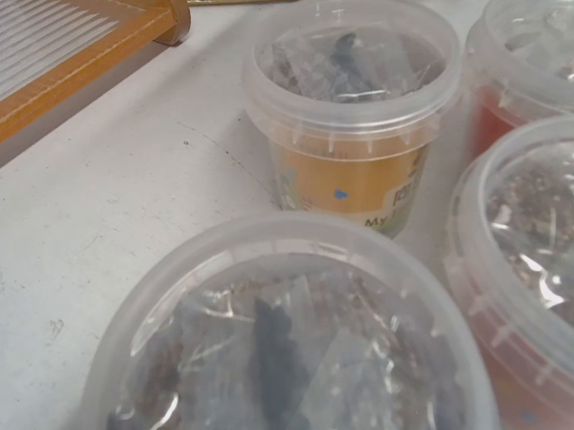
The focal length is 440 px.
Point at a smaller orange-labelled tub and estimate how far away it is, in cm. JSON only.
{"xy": [348, 108], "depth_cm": 12.6}
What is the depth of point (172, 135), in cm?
21.8
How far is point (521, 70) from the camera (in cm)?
12.9
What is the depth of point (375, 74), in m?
0.136
